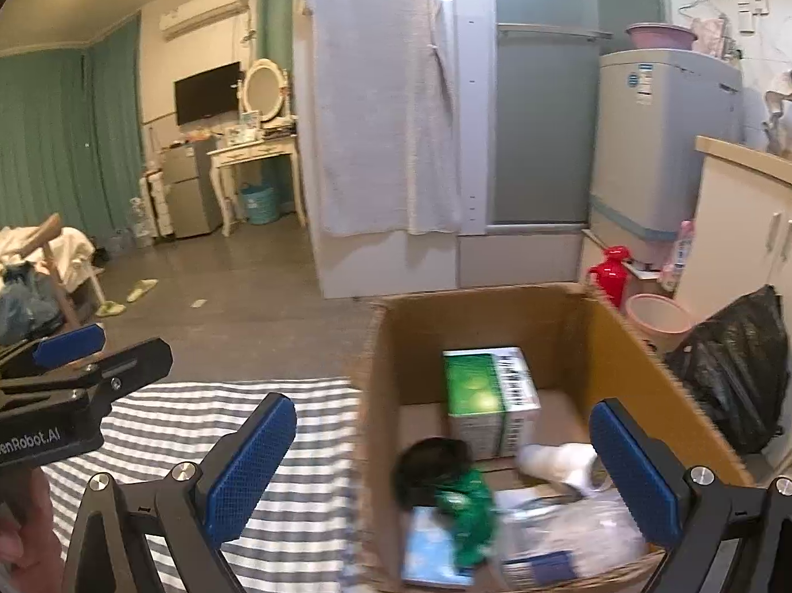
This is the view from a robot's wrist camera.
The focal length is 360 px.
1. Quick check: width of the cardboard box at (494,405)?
approximately 8.2 cm
